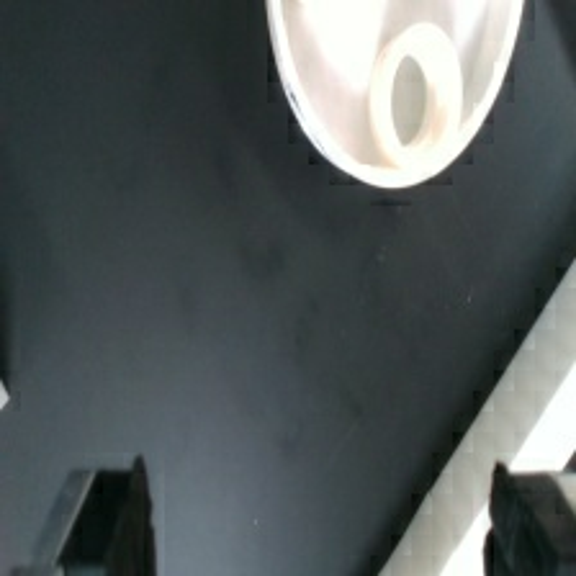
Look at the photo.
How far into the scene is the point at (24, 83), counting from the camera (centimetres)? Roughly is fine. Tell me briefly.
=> About 17cm from the camera.
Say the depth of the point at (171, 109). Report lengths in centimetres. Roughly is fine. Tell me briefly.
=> Estimated at 18cm.
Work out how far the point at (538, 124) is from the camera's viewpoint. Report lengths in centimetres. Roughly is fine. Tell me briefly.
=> Approximately 20cm.
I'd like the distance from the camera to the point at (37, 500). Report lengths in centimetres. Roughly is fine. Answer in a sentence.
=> Its depth is about 20cm.
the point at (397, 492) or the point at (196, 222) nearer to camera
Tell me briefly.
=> The point at (196, 222).
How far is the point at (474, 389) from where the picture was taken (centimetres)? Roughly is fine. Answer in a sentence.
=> It's 21cm away.
